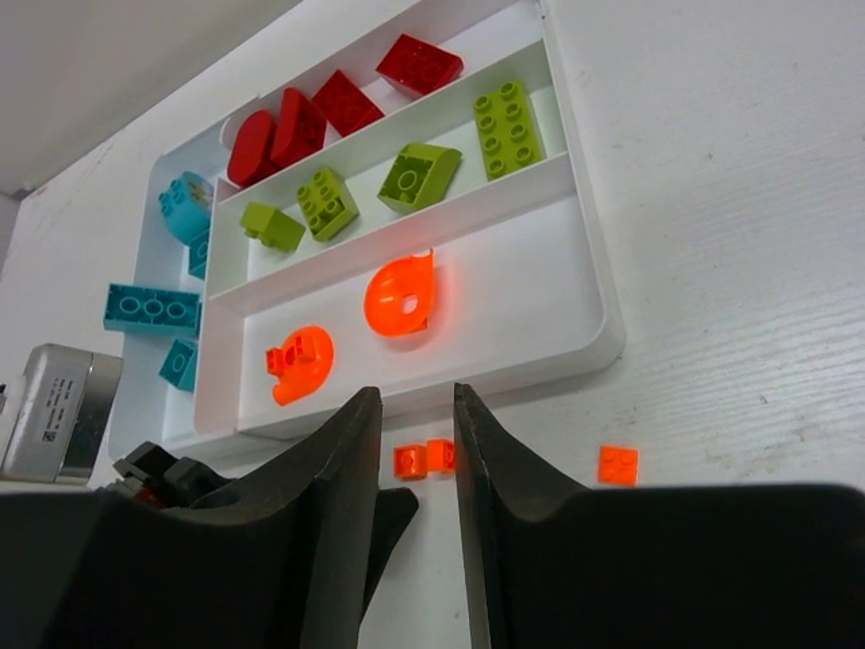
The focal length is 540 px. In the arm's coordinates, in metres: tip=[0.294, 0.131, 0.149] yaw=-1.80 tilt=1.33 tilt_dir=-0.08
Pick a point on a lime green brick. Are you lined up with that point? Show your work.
Lime green brick: pixel (511, 145)
Where the gripper would land if lowered straight down: (568, 463)
Gap right in the picture ~ -0.002 m
Gap up in the picture ~ 0.168 m
Picture right, in the arm's axes = (cos(yaw), sin(yaw)) = (cos(-1.80), sin(-1.80)) = (-0.227, -0.974)
Picture up, in the arm's axes = (-sin(yaw), cos(yaw)) = (0.974, -0.227)
Move = gap right * picture right + gap up * picture up = -0.002 * (-0.227, -0.974) + 0.168 * (0.974, -0.227) = (0.164, -0.036) m
Target = tip + move = (0.294, 0.131) + (0.164, -0.036) = (0.458, 0.095) m
Distance to move = sqrt(0.164**2 + (-0.036)**2) = 0.168 m
Lined up (within 0.02 m)? 0.168 >= 0.02, so no
